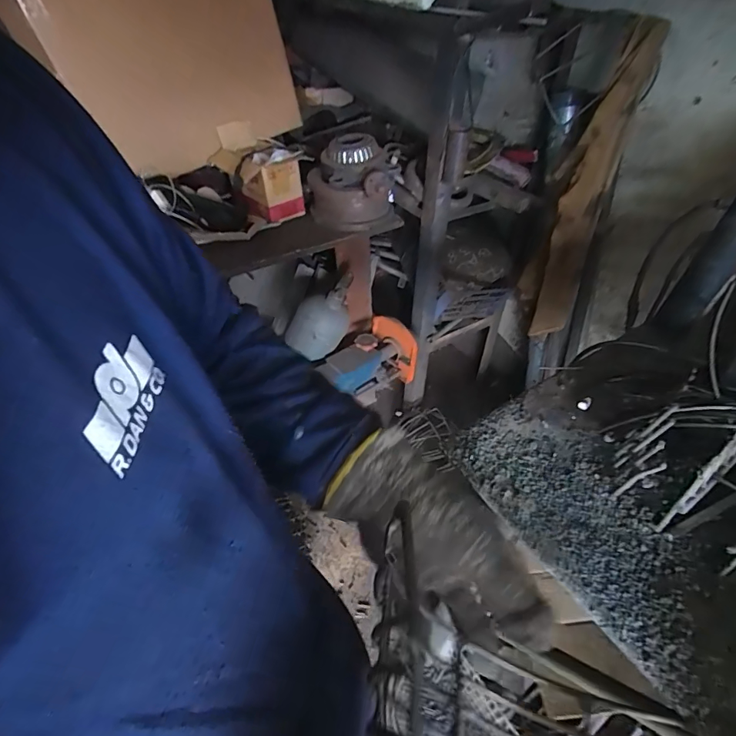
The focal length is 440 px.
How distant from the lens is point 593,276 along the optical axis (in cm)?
126.7

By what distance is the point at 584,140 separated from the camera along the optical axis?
39.32 inches

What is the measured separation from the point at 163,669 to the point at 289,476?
0.135 m

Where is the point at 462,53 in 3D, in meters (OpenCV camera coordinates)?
(0.199, -0.659, 0.931)

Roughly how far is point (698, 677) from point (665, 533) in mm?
121

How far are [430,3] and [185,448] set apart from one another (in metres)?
1.071

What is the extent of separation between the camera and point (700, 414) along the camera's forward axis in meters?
0.429

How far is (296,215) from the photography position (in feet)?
3.913

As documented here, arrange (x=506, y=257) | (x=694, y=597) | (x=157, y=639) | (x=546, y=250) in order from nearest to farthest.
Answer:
(x=157, y=639) → (x=694, y=597) → (x=546, y=250) → (x=506, y=257)

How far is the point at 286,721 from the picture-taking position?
0.722 ft

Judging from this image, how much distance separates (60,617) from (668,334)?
2.365ft

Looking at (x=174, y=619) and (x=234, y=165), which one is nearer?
(x=174, y=619)

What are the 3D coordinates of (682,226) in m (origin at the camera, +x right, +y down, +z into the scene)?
(0.626, -0.280, 0.861)

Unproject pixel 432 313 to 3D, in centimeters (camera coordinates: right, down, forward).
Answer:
(20.2, -16.8, 136.2)

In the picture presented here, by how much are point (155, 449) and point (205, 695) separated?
0.376 feet

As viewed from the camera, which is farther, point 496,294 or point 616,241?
point 496,294

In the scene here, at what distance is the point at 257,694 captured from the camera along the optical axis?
0.696 ft

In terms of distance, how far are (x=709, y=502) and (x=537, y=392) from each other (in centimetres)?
20.7

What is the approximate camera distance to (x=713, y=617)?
371mm

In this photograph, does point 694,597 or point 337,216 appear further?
point 337,216

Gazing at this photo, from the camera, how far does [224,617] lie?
208 mm

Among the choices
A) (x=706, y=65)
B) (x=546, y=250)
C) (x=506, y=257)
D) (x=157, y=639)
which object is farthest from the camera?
(x=506, y=257)

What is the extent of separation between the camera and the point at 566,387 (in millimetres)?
561
